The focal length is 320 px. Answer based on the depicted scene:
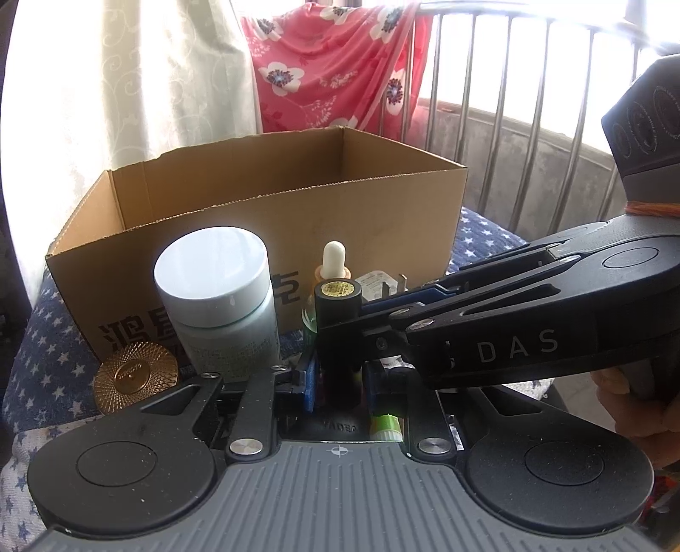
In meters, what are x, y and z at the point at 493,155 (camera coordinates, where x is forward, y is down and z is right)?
(0.992, -0.450, 0.541)

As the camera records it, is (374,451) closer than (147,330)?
Yes

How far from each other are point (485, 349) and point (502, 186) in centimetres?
113.9

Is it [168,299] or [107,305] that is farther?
[107,305]

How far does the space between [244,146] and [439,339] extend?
352mm

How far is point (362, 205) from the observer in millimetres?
213

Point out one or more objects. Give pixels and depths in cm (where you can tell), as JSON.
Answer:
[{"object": "open cardboard box", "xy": [298, 221], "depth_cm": 19.7}, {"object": "gold patterned disc", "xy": [134, 374], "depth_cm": 14.7}, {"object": "white-capped bottle", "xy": [221, 297], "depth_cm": 11.6}, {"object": "blue star-patterned cloth", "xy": [47, 340]}]

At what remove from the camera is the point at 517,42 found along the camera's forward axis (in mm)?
699

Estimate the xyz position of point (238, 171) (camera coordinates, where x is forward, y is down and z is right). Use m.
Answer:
(0.360, -0.134, -0.126)

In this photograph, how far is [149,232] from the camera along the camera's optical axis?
0.151m

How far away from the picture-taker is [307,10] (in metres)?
1.212

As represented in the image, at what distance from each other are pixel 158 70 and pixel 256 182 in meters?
0.796

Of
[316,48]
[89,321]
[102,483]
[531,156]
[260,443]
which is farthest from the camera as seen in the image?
[316,48]

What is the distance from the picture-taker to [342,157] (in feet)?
1.325

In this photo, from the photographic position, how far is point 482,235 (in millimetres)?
385

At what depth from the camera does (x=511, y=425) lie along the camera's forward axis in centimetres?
6.3

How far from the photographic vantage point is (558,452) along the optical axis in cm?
5.0

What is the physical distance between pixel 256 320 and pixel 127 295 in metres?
0.095
